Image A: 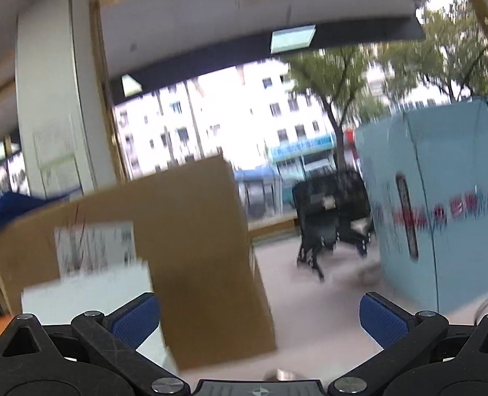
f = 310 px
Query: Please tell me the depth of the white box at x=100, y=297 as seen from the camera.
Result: 0.31 meters
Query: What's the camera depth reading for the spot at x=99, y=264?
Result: 0.38 meters
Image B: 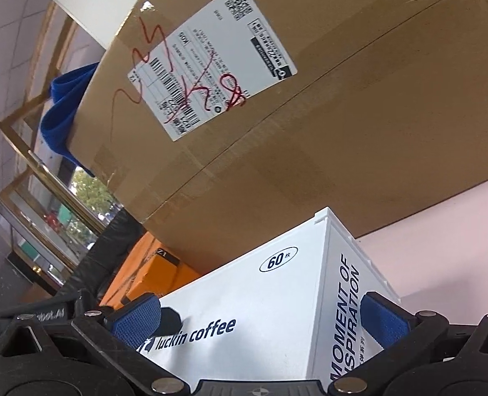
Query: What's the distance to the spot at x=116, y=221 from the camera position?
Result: 2.01 meters
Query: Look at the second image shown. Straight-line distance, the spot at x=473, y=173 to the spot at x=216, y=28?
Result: 0.22 meters
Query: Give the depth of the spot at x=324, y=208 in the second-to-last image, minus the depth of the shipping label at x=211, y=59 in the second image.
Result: 0.49 meters
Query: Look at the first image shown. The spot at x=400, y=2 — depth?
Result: 2.97 meters
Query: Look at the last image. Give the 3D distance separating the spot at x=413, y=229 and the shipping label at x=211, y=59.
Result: 0.21 meters
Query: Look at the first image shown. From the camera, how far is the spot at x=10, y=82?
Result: 2.00 meters
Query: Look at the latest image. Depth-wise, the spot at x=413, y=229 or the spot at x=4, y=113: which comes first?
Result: the spot at x=413, y=229
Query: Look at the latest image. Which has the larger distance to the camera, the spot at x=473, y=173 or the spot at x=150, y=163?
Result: the spot at x=150, y=163
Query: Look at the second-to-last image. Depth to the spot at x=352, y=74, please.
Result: 3.77 meters
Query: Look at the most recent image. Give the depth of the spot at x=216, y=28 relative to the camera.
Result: 0.20 meters
